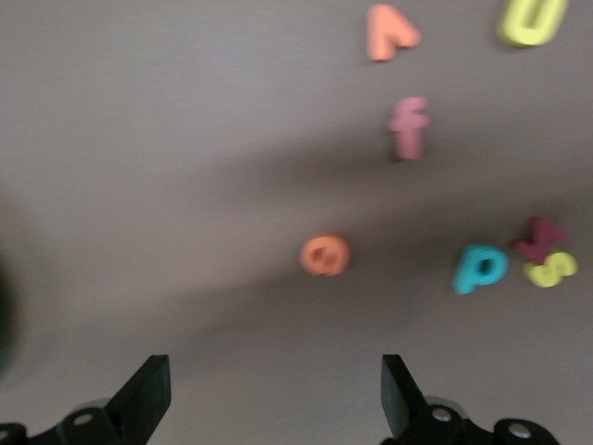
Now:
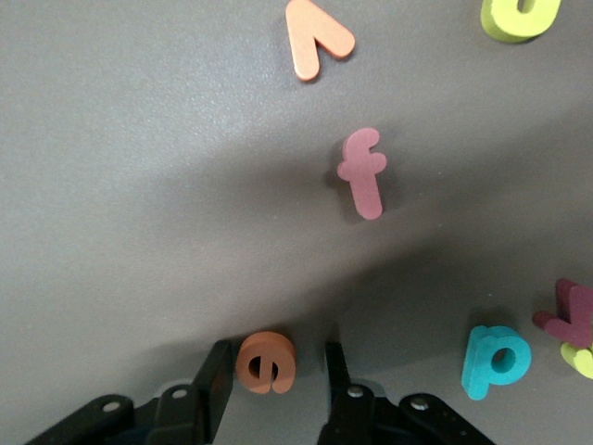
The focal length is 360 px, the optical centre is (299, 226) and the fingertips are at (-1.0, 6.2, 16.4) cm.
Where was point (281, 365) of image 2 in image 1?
[335, 256]
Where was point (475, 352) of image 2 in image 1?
[465, 260]
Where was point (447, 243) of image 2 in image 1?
[458, 183]
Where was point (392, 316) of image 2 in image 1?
[412, 231]
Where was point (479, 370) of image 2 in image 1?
[466, 273]
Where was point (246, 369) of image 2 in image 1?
[309, 255]
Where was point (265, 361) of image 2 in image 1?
[324, 251]
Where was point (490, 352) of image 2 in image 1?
[476, 261]
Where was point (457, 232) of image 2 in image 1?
[466, 175]
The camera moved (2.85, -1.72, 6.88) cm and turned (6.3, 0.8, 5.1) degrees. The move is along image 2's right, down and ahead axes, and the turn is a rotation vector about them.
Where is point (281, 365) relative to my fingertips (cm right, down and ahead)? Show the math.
Same point in image 1: (335, 256)
Lens distortion: small
Without the rotation = (335, 256) rotated by (-6.3, -0.8, -5.1) degrees = (335, 293)
Parallax in y = 293 - 365 = -72 px
Pixels from centre = 293 - 226 = 67 px
Depth = (focal length * move down - pixels from centre * move ahead) / parallax = (360 * (-1.72) - 67 * 6.88) / (-72) = (-619.2 - 460.96) / (-72) = -1080.16 / (-72) = 15.0 cm
Right of the camera = (x - centre x) * depth / focal length = (281 - 299) * 15.0 / 360 = -0.8 cm
Down from the camera = (y - centre y) * depth / focal length = (365 - 226) * 15.0 / 360 = 5.8 cm
Offset = (right, down, depth) - fingertips = (-0.8, 5.8, 15.0) - (-1.0, 6.2, 16.4) = (0.2, -0.4, -1.4) cm
Between the fingers? yes
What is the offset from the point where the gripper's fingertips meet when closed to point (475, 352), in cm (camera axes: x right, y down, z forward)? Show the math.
Same point in image 1: (465, 260)
Lens distortion: small
Without the rotation = (465, 260) rotated by (-6.3, -0.8, -5.1) degrees = (465, 285)
Parallax in y = 285 - 352 = -67 px
Pixels from centre = 285 - 226 = 59 px
Depth = (focal length * move down - pixels from centre * move ahead) / parallax = (360 * (-1.72) - 59 * 6.88) / (-67) = (-619.2 - 405.92) / (-67) = -1025.12 / (-67) = 15.3 cm
Right of the camera = (x - centre x) * depth / focal length = (475 - 299) * 15.3 / 360 = 7.5 cm
Down from the camera = (y - centre y) * depth / focal length = (352 - 226) * 15.3 / 360 = 5.4 cm
Offset = (right, down, depth) - fingertips = (7.5, 5.4, 15.3) - (-1.0, 6.2, 16.4) = (8.5, -0.8, -1.1) cm
Between the fingers? no
